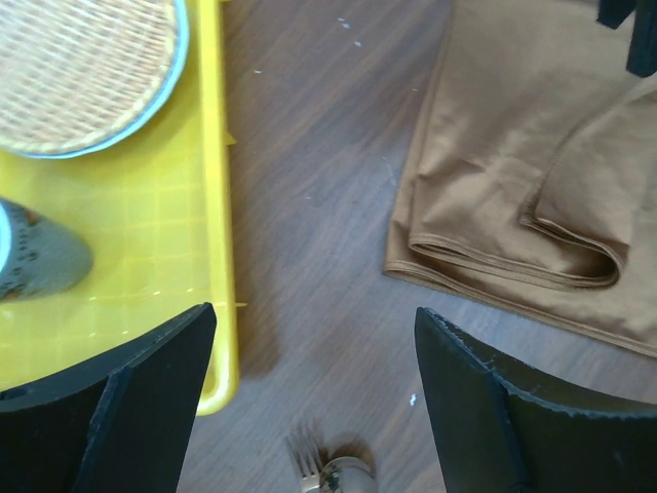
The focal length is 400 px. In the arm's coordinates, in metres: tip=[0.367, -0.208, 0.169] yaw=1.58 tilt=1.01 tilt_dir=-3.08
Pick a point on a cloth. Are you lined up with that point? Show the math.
Cloth: at (526, 211)
Spot straight below the gripper: (338, 317)
Offset right in the picture ≈ 0.142 m
Offset up in the picture ≈ 0.079 m
Picture right, in the arm's axes = (cos(yaw), sin(yaw)) = (cos(1.58), sin(1.58)) = (-0.009, 1.000)
Picture up, in the arm's axes = (-sin(yaw), cos(yaw)) = (-1.000, -0.009)
Move = offset right · picture right + offset up · picture up = 0.142 · (-0.009, 1.000) + 0.079 · (-1.000, -0.009) = (-0.080, 0.141) m
New position = tip + move = (0.367, -0.208) + (-0.080, 0.141) = (0.287, -0.067) m
Distance to move = √((-0.080)² + 0.141²) = 0.162 m
Lined up (within 0.02 m)? 0.162 ≥ 0.02, so no
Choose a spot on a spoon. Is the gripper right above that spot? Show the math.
Spoon: at (345, 475)
Spot straight below the gripper: (338, 317)
Offset right in the picture ≈ 0.006 m
Offset up in the picture ≈ -0.101 m
Picture right, in the arm's axes = (cos(yaw), sin(yaw)) = (cos(1.58), sin(1.58)) = (-0.009, 1.000)
Picture up, in the arm's axes = (-sin(yaw), cos(yaw)) = (-1.000, -0.009)
Move = offset right · picture right + offset up · picture up = 0.006 · (-0.009, 1.000) + (-0.101) · (-1.000, -0.009) = (0.101, 0.007) m
New position = tip + move = (0.367, -0.208) + (0.101, 0.007) = (0.468, -0.201) m
Distance to move = √(0.101² + 0.007²) = 0.101 m
Lined up (within 0.02 m)? 0.101 ≥ 0.02, so no
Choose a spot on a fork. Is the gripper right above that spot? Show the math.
Fork: at (304, 449)
Spot straight below the gripper: (338, 317)
Offset right in the picture ≈ -0.025 m
Offset up in the picture ≈ -0.094 m
Picture right, in the arm's axes = (cos(yaw), sin(yaw)) = (cos(1.58), sin(1.58)) = (-0.009, 1.000)
Picture up, in the arm's axes = (-sin(yaw), cos(yaw)) = (-1.000, -0.009)
Move = offset right · picture right + offset up · picture up = -0.025 · (-0.009, 1.000) + (-0.094) · (-1.000, -0.009) = (0.094, -0.024) m
New position = tip + move = (0.367, -0.208) + (0.094, -0.024) = (0.461, -0.232) m
Distance to move = √(0.094² + (-0.024)²) = 0.097 m
Lined up (within 0.02 m)? 0.097 ≥ 0.02, so no
